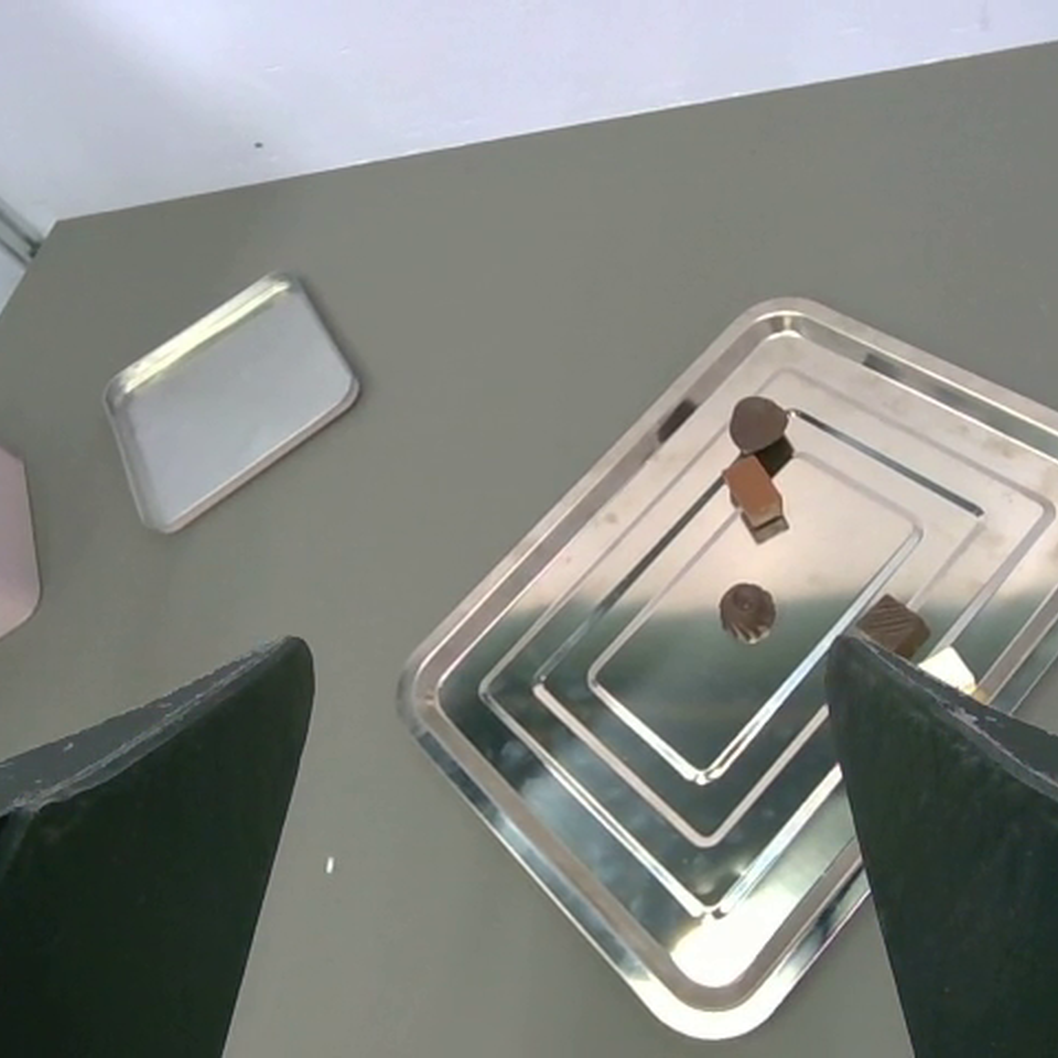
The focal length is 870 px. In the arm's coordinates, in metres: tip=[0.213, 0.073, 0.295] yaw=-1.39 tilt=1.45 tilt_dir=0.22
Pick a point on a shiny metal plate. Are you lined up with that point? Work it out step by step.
Shiny metal plate: at (644, 754)
Spot straight below the gripper: (768, 914)
Gap right in the image ~ -0.053 m
Gap up in the image ~ 0.078 m
Image right, in the arm's axes = (cos(yaw), sin(yaw)) = (cos(-1.39), sin(-1.39)) = (0.180, -0.984)
Image up, in the arm's axes = (-sin(yaw), cos(yaw)) = (0.984, 0.180)
Move = gap right * image right + gap up * image up = -0.053 * (0.180, -0.984) + 0.078 * (0.984, 0.180) = (0.067, 0.066) m
Target = tip + move = (0.213, 0.073) + (0.067, 0.066) = (0.280, 0.139) m
Length of the move = sqrt(0.067**2 + 0.066**2) = 0.094 m
Lined up (within 0.02 m)? 0.094 >= 0.02, so no
